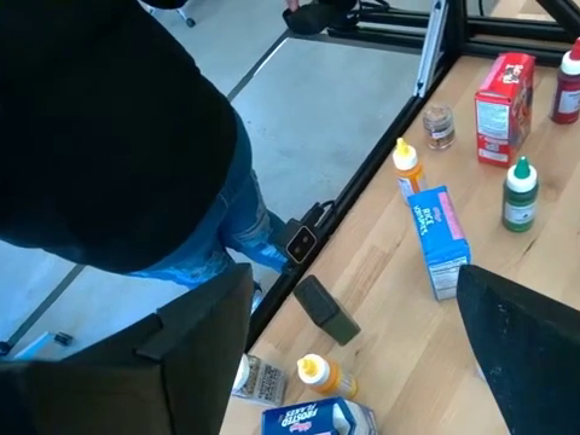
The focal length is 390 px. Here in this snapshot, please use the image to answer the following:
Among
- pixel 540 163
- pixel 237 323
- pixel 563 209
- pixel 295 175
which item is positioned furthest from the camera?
pixel 295 175

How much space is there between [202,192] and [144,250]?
132mm

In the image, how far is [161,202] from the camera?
0.630 metres

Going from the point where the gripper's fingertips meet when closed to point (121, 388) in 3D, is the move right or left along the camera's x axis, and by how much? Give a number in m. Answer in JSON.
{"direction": "left", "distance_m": 0.041}

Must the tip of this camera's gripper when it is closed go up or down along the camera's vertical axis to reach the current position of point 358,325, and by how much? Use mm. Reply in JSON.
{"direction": "down", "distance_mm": 113}

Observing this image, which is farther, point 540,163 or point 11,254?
point 11,254

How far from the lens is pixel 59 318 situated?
197.8 cm

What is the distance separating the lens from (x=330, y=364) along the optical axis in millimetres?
381

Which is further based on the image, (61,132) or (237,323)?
(61,132)

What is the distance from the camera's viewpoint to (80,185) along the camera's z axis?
0.531 m

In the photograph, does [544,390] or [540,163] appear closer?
[544,390]

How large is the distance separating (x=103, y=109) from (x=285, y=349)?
0.381 metres

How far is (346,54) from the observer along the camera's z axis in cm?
219.2

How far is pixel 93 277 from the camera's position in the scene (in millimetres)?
2036

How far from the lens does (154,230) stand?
641 millimetres

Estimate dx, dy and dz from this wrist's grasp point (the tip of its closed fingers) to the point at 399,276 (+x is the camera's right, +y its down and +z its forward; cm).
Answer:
(11.8, 5.5, 37.5)

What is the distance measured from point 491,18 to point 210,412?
2.434 ft

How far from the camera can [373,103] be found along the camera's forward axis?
1.890 meters

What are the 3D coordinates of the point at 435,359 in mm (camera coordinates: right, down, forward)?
(159, 155, 415)

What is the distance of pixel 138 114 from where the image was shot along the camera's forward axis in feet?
1.814

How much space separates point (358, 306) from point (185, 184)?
34.6cm

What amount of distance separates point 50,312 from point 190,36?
2228 millimetres

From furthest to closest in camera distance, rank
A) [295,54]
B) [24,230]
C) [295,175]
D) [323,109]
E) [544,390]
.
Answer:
[295,54] > [323,109] > [295,175] > [24,230] > [544,390]

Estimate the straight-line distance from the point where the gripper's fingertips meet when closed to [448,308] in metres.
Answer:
0.377

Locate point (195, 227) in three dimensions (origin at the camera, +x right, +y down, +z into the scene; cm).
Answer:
(-16.3, 1.8, 70.0)

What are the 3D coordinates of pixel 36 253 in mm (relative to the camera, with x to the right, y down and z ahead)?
(-1445, 204, 2363)

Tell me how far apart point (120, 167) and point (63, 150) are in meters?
0.074
